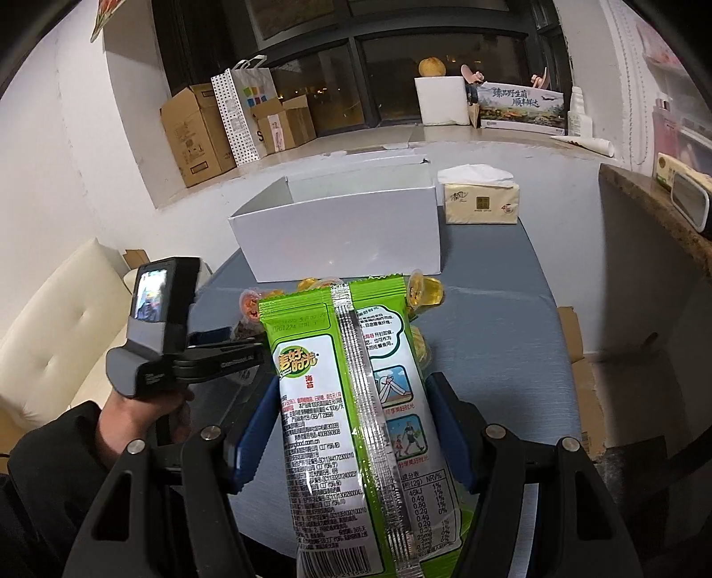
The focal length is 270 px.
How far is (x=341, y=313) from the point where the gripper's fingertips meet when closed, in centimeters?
3.4

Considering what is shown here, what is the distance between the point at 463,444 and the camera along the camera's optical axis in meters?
0.071

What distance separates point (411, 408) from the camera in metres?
0.102

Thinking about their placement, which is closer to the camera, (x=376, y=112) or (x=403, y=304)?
(x=403, y=304)

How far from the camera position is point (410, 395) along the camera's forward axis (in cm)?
10.5

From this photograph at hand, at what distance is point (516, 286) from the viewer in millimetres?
298

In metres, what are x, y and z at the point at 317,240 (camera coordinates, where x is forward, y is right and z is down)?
(0.347, -0.044, -0.087)

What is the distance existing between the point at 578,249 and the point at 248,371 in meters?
0.772

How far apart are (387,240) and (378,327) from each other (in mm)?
223

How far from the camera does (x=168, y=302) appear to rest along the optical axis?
0.574 ft

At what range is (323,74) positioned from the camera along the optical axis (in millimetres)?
819

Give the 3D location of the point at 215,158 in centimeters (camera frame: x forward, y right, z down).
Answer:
(80.2, -49.2, -54.2)

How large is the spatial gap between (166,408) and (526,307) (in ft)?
1.213

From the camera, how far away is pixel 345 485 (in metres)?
0.085

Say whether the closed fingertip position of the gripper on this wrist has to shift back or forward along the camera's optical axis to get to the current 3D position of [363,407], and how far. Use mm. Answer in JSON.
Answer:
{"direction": "back", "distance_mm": 26}

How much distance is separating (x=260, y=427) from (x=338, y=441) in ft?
0.098

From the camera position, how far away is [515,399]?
0.647 feet

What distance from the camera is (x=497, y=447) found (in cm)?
6.4

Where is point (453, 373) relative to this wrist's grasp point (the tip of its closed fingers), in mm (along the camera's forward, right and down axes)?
(105, 93, 24)

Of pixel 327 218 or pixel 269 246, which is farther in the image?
pixel 269 246

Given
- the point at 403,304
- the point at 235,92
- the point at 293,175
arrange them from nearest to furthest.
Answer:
the point at 403,304 < the point at 293,175 < the point at 235,92

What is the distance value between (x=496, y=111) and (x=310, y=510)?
95.1 cm

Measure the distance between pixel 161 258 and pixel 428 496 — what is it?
126.1cm

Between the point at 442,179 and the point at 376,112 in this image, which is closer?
the point at 442,179

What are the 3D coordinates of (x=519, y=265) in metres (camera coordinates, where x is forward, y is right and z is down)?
(0.326, 0.235, -0.059)

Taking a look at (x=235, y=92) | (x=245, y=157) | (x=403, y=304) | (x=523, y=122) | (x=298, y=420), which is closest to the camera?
(x=298, y=420)

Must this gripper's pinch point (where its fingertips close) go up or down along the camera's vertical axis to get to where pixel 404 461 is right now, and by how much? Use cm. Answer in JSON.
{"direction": "down", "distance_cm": 2.2}
